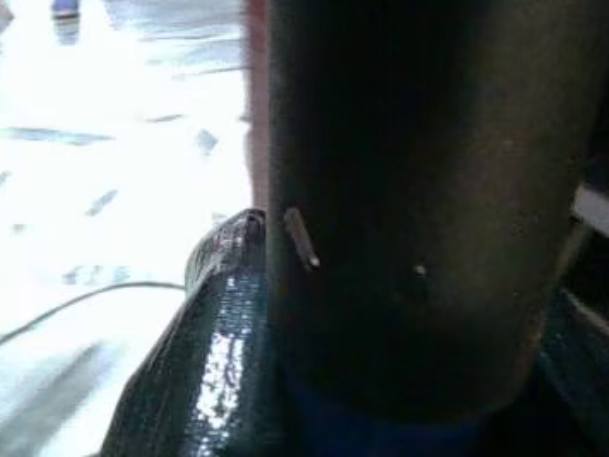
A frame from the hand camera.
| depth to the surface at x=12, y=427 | 110.1cm |
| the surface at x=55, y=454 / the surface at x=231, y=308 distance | 111.3cm |
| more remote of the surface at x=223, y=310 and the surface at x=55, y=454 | The surface at x=55, y=454 |
